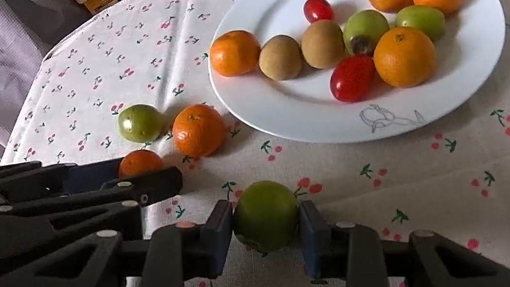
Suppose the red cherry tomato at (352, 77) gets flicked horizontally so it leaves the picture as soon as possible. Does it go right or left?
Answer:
Right.
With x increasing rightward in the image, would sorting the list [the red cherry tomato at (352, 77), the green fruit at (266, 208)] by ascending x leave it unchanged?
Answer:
No.
